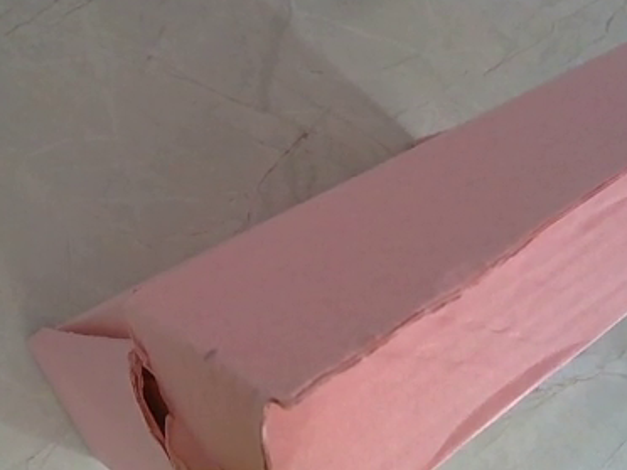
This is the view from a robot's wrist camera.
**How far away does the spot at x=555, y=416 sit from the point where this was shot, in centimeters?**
~27.9 centimeters.

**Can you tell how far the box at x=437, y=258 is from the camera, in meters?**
~0.099 meters.

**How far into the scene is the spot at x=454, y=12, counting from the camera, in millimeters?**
~270 millimeters.

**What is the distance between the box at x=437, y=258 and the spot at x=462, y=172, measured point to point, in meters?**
~0.031 meters.

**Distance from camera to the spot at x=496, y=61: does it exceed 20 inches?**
Nope.

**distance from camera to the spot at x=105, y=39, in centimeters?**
~19.5 centimeters.

